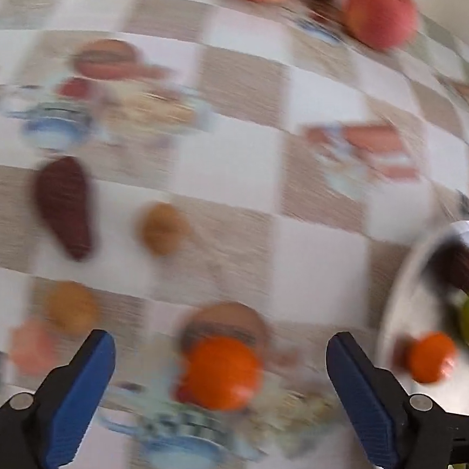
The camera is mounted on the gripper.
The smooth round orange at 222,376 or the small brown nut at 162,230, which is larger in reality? smooth round orange
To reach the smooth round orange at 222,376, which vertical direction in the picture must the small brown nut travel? down
